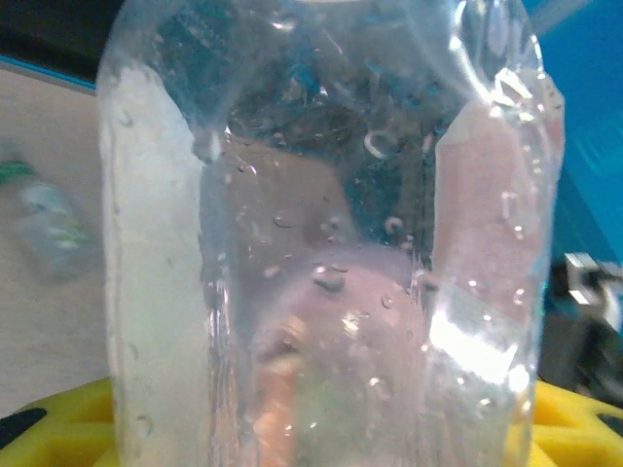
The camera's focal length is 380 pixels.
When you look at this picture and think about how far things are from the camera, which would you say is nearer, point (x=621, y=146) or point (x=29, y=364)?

Point (x=29, y=364)

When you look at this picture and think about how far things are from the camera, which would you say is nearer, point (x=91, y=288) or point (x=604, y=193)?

Point (x=91, y=288)

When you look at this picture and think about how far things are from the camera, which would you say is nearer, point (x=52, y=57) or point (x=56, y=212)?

Point (x=56, y=212)

